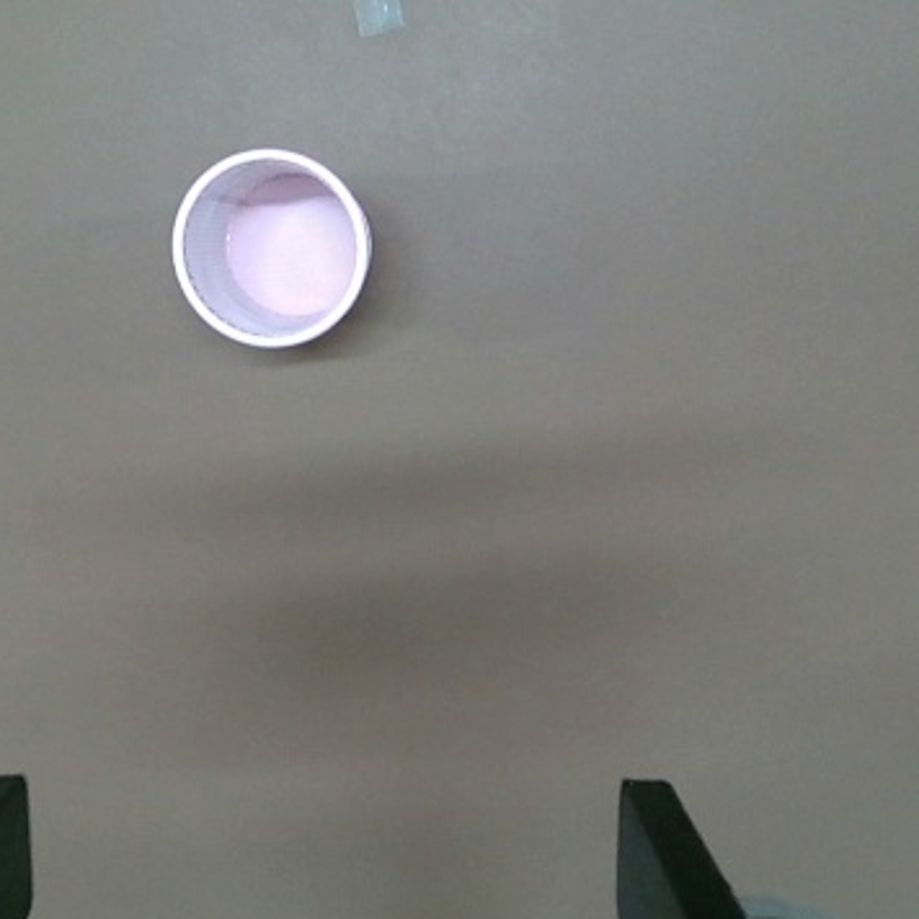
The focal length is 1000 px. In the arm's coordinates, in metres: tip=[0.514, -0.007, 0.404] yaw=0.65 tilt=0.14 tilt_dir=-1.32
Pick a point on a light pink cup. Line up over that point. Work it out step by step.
Light pink cup: pixel (269, 243)
Spot straight below the gripper: (411, 378)
Error right in the picture ~ -0.077 m
Error up in the picture ~ 0.076 m
Picture right, in the arm's axes = (cos(yaw), sin(yaw)) = (cos(0.65), sin(0.65)) = (0.796, 0.605)
Picture up, in the arm's axes = (-sin(yaw), cos(yaw)) = (-0.605, 0.796)
Move = error right * picture right + error up * picture up = -0.077 * (0.796, 0.605) + 0.076 * (-0.605, 0.796) = (-0.107, 0.014) m
Goal = tip + move = (0.514, -0.007) + (-0.107, 0.014) = (0.407, 0.007) m
Length of the move = sqrt((-0.107)**2 + 0.014**2) = 0.108 m
Lined up to begin with (within 0.02 m)? 0.108 >= 0.02, so no
